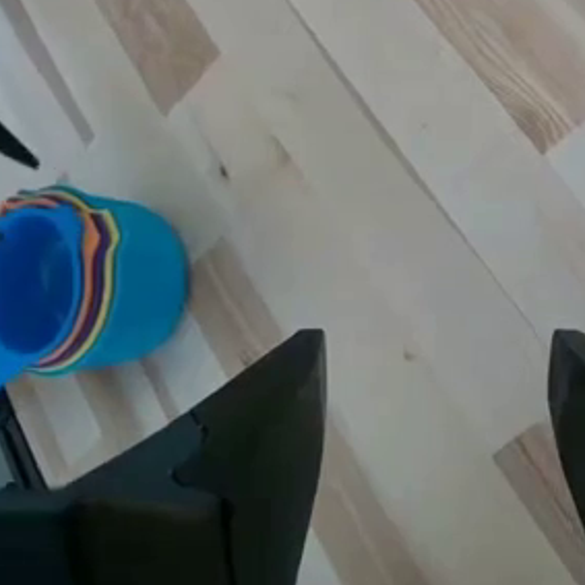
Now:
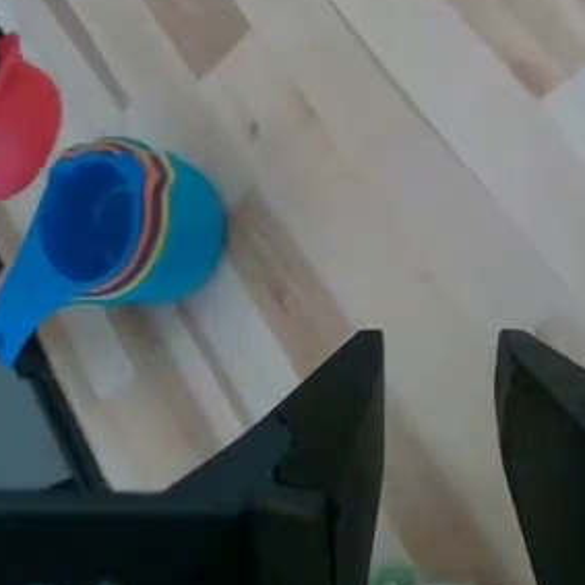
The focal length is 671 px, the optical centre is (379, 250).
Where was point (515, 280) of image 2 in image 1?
[512, 365]
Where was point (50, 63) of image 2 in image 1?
[13, 88]
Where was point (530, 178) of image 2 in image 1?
[531, 245]
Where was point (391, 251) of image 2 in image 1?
[372, 321]
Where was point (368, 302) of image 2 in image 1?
[347, 379]
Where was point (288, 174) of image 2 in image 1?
[259, 225]
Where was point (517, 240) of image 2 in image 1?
[515, 318]
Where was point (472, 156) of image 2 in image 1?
[464, 214]
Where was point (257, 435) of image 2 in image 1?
on the gripper
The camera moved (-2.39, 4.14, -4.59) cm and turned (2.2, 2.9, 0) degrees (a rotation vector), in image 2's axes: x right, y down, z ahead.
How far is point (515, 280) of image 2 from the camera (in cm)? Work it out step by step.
Same point in image 1: (512, 365)
Lens distortion: small
With the camera's turn undone = (512, 365) rotated by (-2.2, -2.9, 0) degrees = (478, 391)
Parallax in y = 391 - 280 = 111 px
Pixels from centre = 391 - 250 = 141 px
Depth = (focal length * move down - pixels from centre * move ahead) / parallax = (671 * 4.14 - 141 * (-4.59)) / 111 = (2777.94 - (-647.19)) / 111 = 3425.13 / 111 = 30.9 cm
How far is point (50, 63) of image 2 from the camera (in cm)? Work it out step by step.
Same point in image 1: (13, 88)
Lens distortion: small
With the camera's turn undone = (13, 88) rotated by (-2.2, -2.9, 0) degrees = (-29, 111)
Parallax in x = -29 - 50 = -79 px
Pixels from centre = -29 - 379 = -408 px
Depth = (focal length * move right - pixels from centre * move ahead) / parallax = (671 * (-2.39) - (-408) * (-4.59)) / (-79) = (-1603.69 - 1872.72) / (-79) = -3476.41 / (-79) = 44.0 cm
